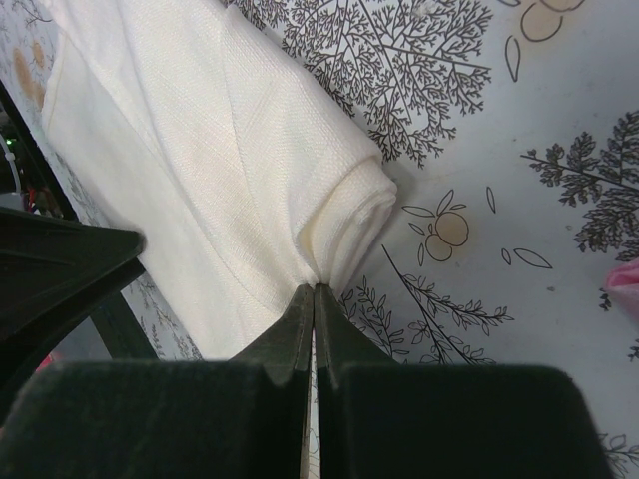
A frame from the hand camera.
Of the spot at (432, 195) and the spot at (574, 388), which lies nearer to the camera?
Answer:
spot at (574, 388)
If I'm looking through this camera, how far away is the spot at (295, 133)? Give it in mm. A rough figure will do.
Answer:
119
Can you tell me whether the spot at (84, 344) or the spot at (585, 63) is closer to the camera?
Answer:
spot at (585, 63)
